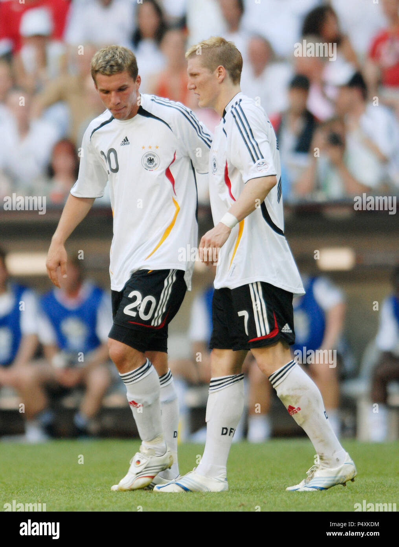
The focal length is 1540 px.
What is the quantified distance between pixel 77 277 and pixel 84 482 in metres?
8.26

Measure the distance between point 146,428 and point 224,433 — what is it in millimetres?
485

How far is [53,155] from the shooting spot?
18.3 m

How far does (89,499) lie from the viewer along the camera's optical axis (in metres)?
6.81

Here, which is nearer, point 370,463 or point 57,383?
point 370,463

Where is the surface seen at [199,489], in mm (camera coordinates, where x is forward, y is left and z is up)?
(7312, 2, -1021)

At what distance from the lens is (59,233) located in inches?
330

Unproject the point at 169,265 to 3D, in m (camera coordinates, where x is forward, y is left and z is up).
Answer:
(7.79, 0.15, 0.04)

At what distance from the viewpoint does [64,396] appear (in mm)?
16500

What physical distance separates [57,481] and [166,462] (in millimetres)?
1256

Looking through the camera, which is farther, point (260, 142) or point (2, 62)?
point (2, 62)

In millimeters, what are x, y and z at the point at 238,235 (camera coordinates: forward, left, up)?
(7375, -188, 181)

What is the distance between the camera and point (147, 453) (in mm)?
7801

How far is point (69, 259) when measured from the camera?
16937mm

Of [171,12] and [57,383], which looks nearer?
[57,383]

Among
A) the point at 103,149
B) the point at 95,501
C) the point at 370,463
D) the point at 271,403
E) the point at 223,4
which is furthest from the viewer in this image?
the point at 223,4

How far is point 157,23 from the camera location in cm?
2011

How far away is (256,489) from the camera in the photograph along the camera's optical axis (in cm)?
771

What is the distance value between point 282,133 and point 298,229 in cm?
118

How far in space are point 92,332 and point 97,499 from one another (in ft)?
33.2

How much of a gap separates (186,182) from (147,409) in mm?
1272

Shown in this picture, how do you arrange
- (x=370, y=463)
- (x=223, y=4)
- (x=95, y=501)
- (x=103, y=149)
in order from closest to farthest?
(x=95, y=501), (x=103, y=149), (x=370, y=463), (x=223, y=4)
